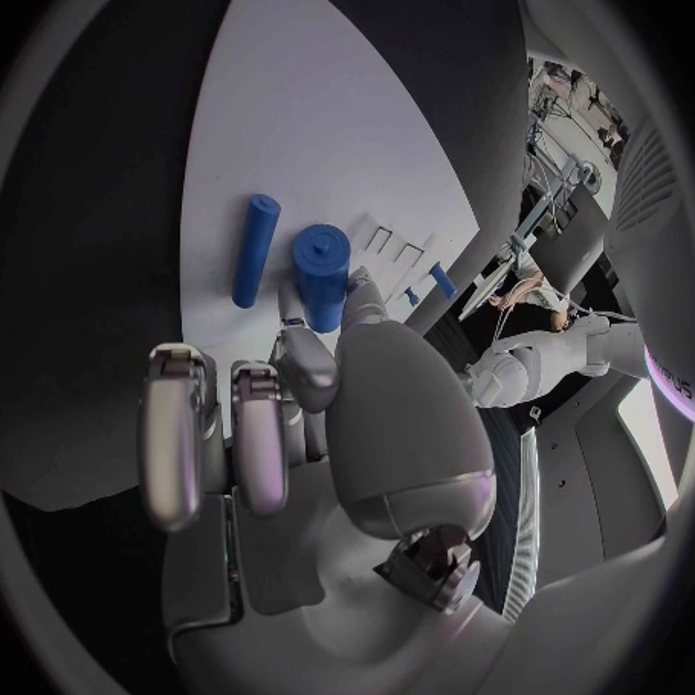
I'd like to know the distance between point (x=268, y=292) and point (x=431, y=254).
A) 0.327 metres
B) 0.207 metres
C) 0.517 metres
B
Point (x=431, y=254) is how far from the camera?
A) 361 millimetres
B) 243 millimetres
B
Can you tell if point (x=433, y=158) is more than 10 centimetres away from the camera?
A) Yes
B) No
A
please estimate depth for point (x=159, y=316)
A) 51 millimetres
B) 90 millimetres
B
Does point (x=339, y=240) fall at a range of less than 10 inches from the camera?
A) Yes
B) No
A
